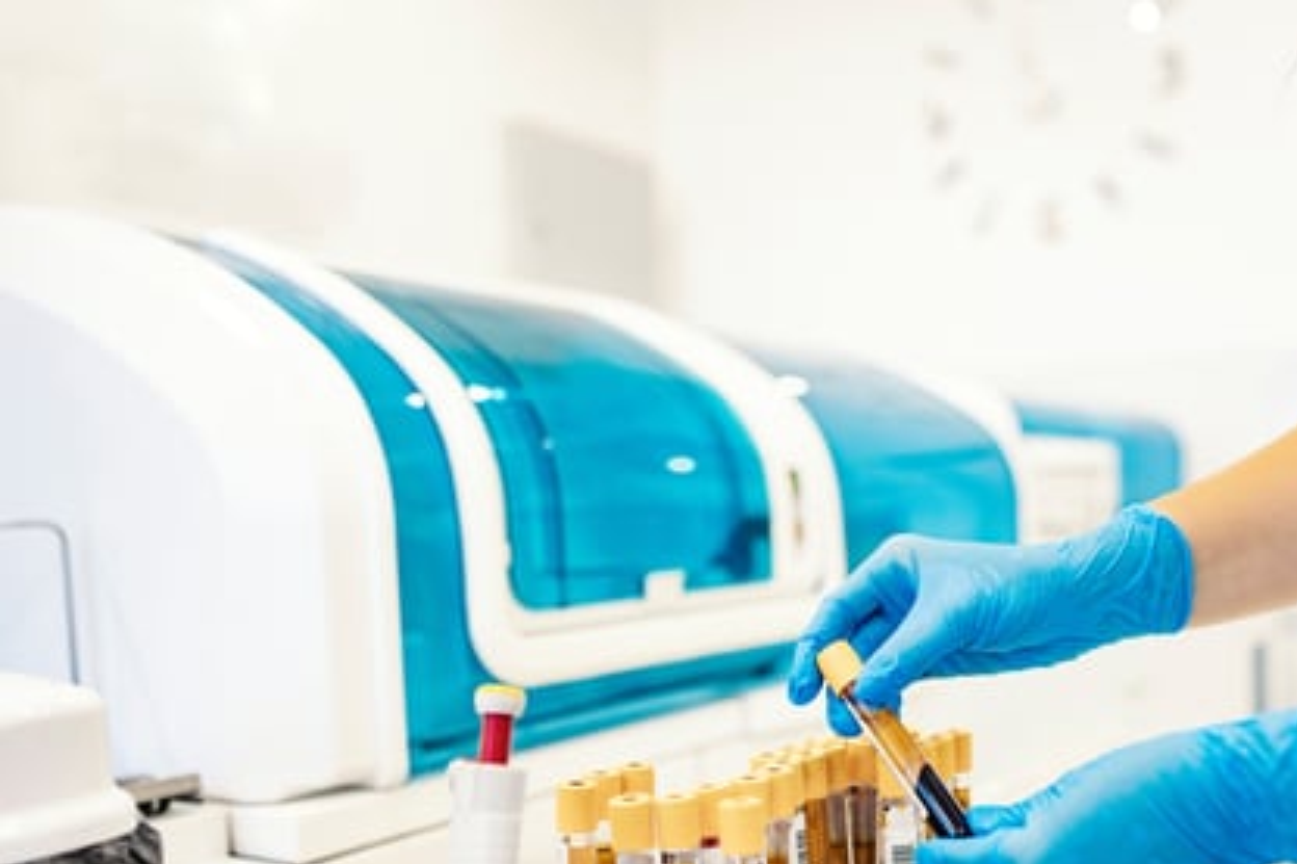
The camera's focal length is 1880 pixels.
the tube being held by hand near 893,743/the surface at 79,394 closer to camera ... the tube being held by hand near 893,743
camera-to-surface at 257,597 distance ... 40.6 in
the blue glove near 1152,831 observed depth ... 30.8 in
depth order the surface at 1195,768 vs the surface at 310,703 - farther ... the surface at 310,703
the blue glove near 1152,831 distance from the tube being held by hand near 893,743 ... 5.6 in
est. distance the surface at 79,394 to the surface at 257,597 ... 6.5 in
